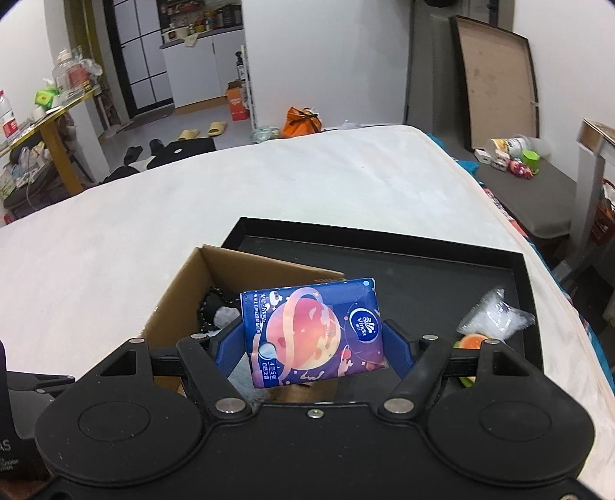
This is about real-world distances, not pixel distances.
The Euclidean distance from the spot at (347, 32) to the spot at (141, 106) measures 243 centimeters.
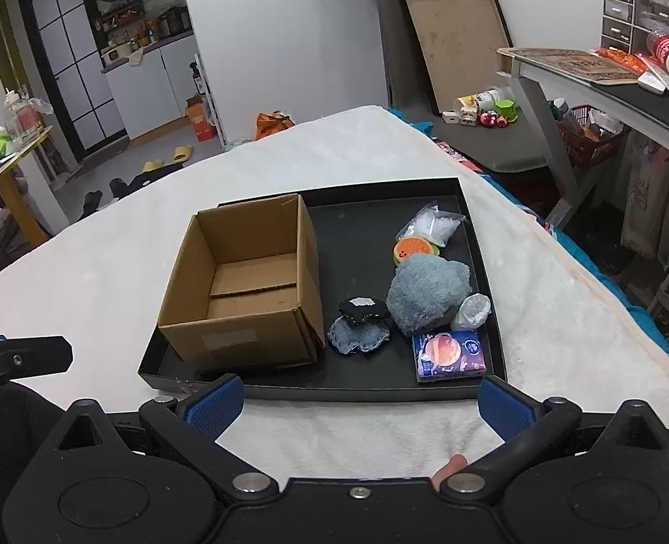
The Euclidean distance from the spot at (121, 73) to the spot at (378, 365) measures 277 centimeters.
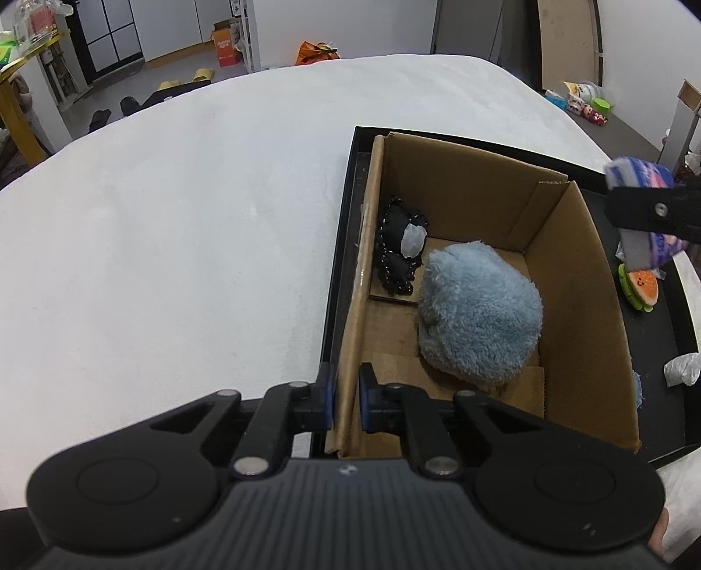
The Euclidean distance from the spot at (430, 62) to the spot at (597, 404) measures 63 centimeters.
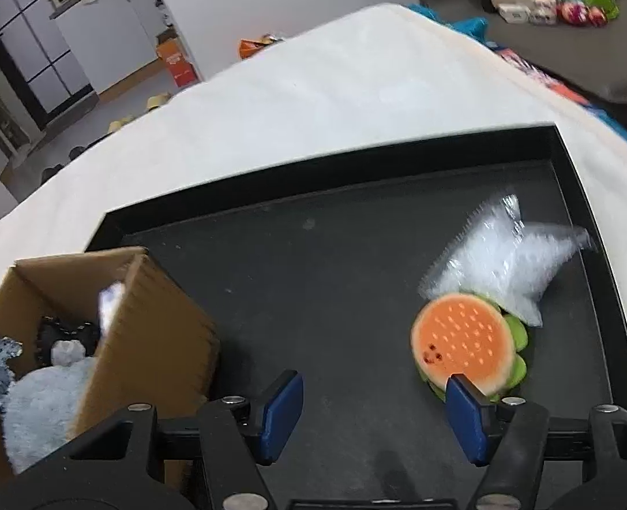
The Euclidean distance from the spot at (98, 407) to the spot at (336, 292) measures 15 centimeters.
